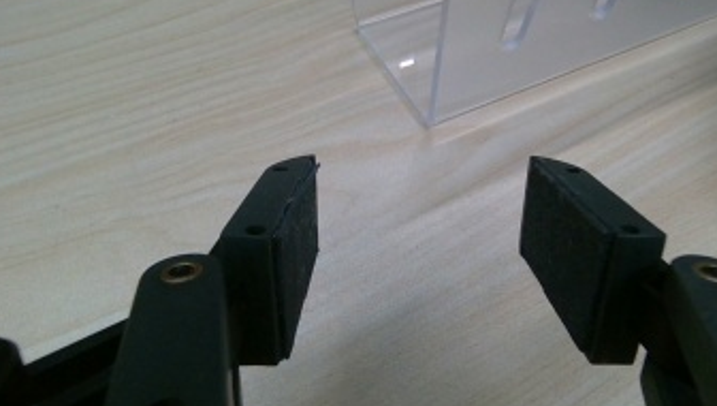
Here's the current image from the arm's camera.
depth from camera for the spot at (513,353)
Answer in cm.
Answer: 12.9 centimetres
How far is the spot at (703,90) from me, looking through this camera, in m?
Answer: 0.179 metres
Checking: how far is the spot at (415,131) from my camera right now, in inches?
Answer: 6.8 inches
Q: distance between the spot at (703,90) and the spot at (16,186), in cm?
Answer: 26.3 centimetres
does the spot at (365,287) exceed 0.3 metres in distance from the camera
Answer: nope
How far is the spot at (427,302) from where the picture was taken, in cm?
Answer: 13.8 centimetres
